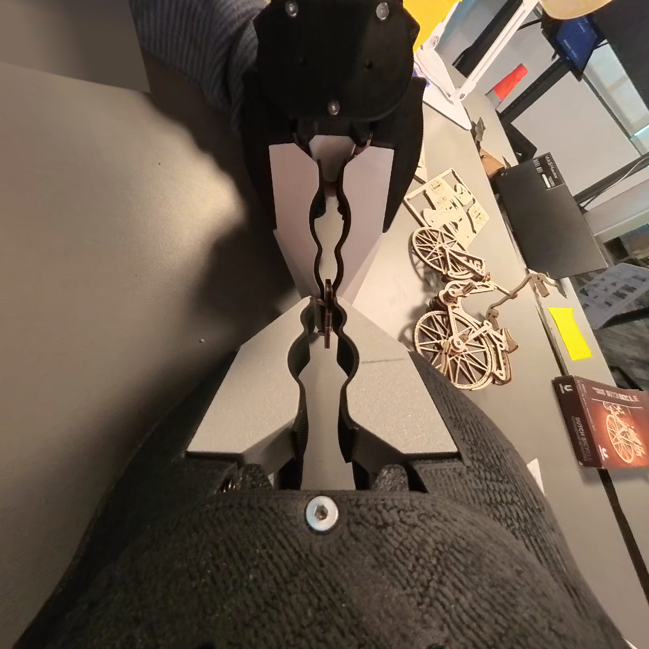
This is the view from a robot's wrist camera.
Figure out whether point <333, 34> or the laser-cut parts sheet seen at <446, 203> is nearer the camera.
It's point <333, 34>.
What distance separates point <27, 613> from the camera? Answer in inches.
Point <27, 613> sits about 3.4 inches away.
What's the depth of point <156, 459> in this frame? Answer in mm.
About 63 millimeters.
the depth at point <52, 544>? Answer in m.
The camera is 0.094 meters from point <52, 544>.
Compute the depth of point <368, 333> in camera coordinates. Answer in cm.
The camera is 10.5 centimeters from point <368, 333>.
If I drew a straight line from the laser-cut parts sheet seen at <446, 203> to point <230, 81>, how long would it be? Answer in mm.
approx 264 millimeters
